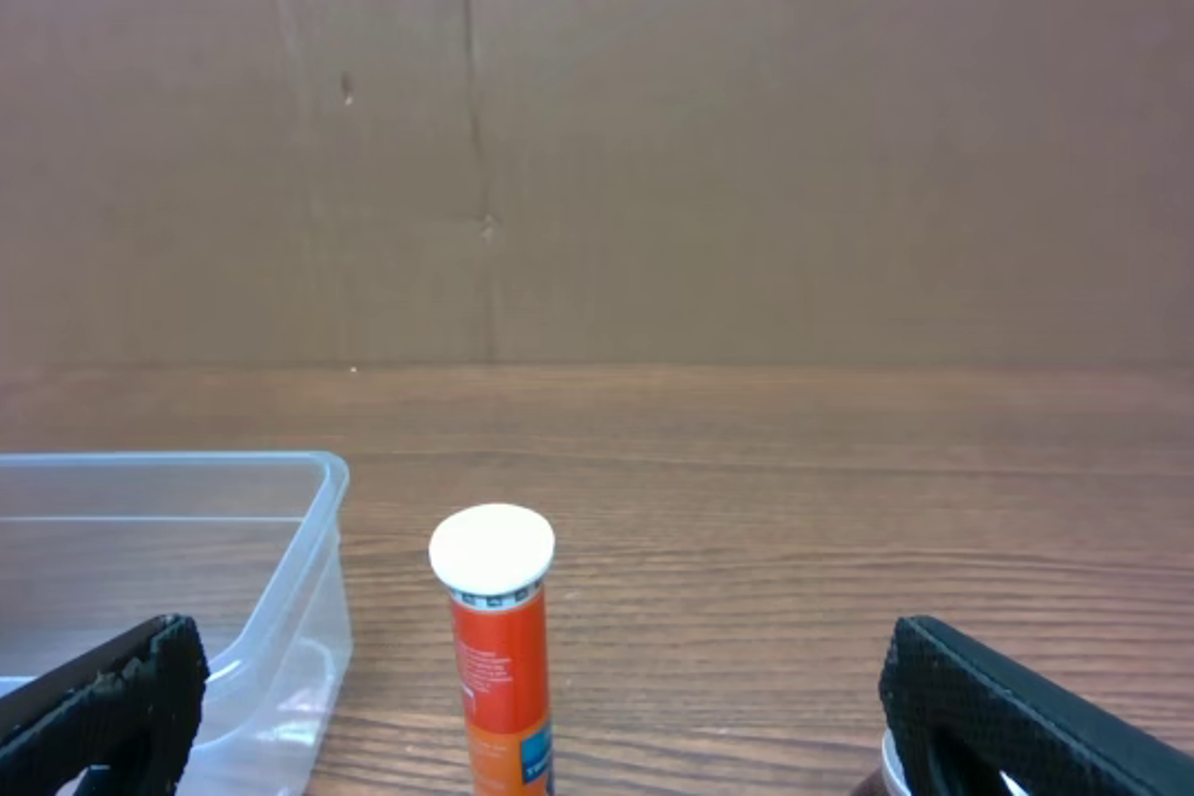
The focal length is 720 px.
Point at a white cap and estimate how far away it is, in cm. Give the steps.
Position in the image: (491, 542)
Edges: (430, 550), (553, 550)
Apparent span = 553 - 430 = 123 px
Physical span ~ 3.4 cm
Depth = focal length * physical span / apparent span = 720 * 3.4 / 123 = 19.9 cm
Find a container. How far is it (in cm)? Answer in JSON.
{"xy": [12, 553], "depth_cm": 36.7}
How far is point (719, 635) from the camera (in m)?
0.342
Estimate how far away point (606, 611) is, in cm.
36.1
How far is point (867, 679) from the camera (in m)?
0.315
